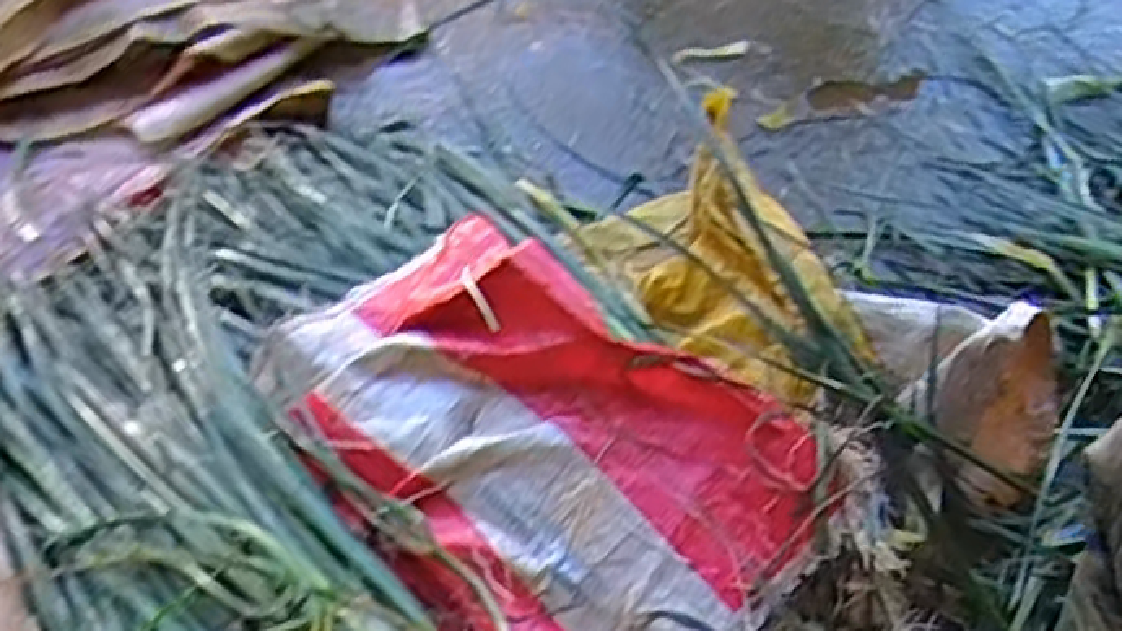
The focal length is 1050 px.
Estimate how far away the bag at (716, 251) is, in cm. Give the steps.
Opposite edges: (689, 171), (874, 362)
Physical span ~ 19.5 cm
Apparent span = sqrt((874 - 689)**2 + (362 - 171)**2) = 266 px
Distance from the camera = focal length * physical span / apparent span = 1050 * 19.5 / 266 = 77.0 cm
